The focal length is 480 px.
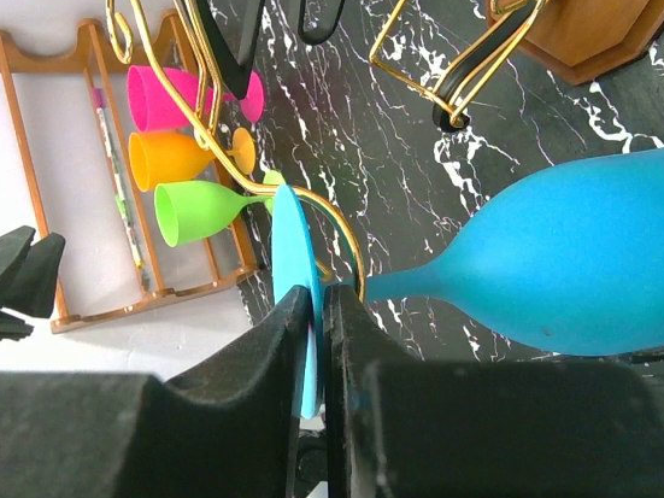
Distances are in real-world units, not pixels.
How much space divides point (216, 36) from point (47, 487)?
0.185 meters

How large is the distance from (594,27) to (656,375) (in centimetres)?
24.5

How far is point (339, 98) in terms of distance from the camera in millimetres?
543

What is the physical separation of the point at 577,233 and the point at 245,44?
143mm

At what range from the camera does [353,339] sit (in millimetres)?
97

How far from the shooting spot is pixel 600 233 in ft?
0.482

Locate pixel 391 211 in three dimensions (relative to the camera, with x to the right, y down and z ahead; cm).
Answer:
(6.5, -4.1, 51.6)

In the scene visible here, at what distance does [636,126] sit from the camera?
305 mm

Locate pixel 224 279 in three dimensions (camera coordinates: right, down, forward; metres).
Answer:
(-0.187, 0.052, 0.836)

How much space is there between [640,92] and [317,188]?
390 millimetres

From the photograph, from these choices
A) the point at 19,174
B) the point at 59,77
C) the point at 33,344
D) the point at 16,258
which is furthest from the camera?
the point at 59,77

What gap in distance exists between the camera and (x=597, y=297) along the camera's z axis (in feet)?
0.484

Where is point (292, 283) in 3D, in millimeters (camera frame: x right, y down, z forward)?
(-13, 12, 162)

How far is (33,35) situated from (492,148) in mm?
814

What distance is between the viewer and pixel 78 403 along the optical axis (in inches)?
1.28

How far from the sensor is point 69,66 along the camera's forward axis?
887 millimetres

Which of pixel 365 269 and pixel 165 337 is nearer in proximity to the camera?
pixel 365 269

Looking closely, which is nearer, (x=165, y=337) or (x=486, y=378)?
(x=486, y=378)

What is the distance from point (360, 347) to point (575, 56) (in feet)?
1.019

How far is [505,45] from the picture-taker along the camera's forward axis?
307mm

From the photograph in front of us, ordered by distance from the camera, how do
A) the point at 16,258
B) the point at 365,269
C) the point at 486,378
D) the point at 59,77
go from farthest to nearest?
the point at 59,77, the point at 365,269, the point at 16,258, the point at 486,378

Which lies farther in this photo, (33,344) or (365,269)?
(33,344)

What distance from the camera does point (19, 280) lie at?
42.9 centimetres
